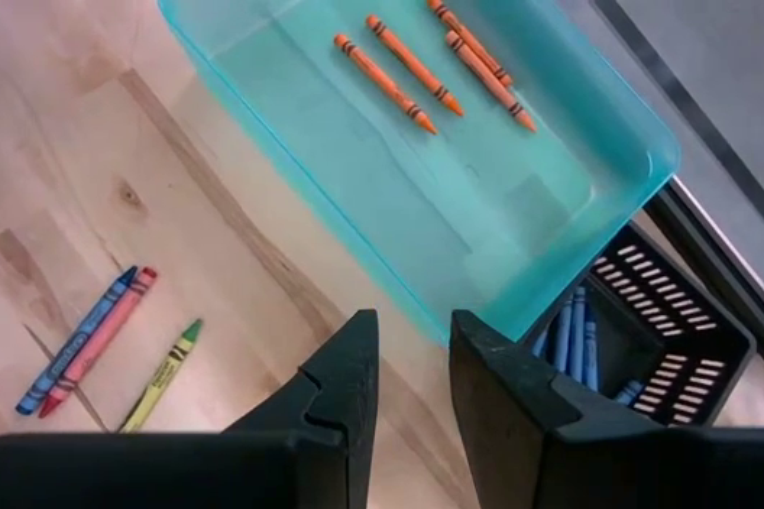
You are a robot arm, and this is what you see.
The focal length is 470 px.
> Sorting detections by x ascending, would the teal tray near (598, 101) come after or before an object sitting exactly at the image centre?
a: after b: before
a
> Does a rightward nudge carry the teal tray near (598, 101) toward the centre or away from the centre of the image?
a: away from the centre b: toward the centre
a
